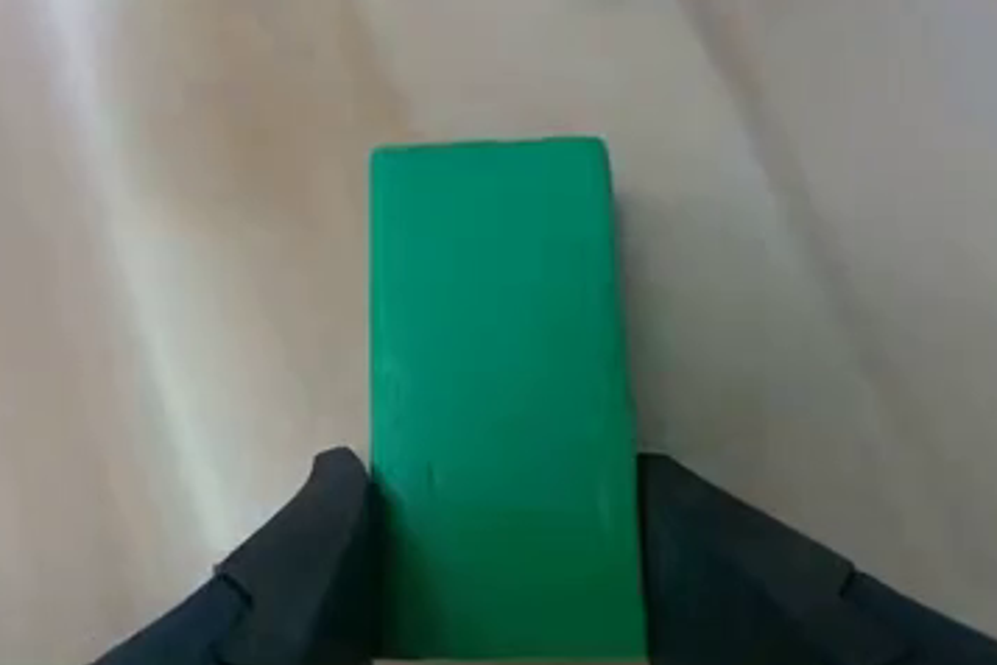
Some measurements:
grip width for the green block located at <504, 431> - 3 cm.
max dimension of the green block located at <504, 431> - 6 cm.
